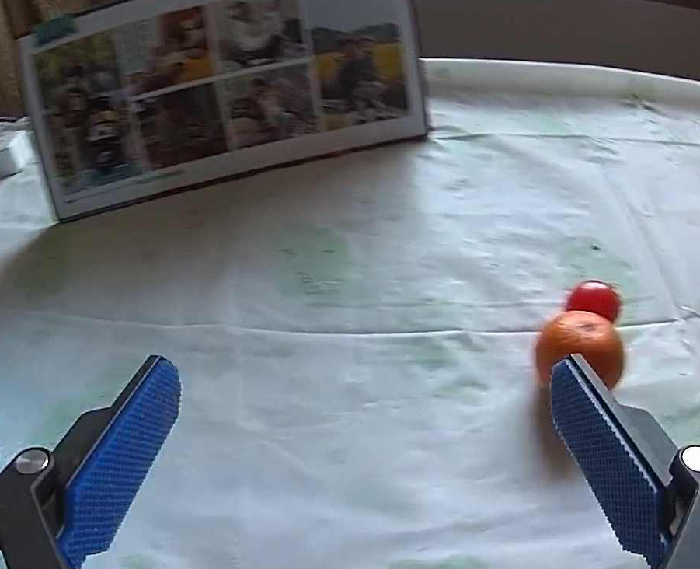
Which of the point at (164,259) or the point at (549,535) is the shorter distance from the camera?
Answer:
The point at (549,535) is the nearer one.
In the actual world, the point at (549,535) is how far from the point at (476,136)?
Answer:
Looks like 286 mm.
Tell me how far into the scene the point at (548,448) sits, measured from the camera.
Answer:
Roughly 170 mm.
Ranking the point at (60,520) and the point at (467,266) by distance from the camera, which comes out farther?
Answer:
That's the point at (467,266).
distance camera the point at (476,136)
Answer:
Roughly 343 mm.
Report the point-to-point distance between the point at (164,259) and the point at (520,482).
Answer:
They're about 225 mm apart.
Where along the depth axis is the point at (520,482), counting from the camera?
Answer:
It's 162 mm away.
Now find how far the point at (467,266) is from the point at (548,448).
Answer:
~109 mm
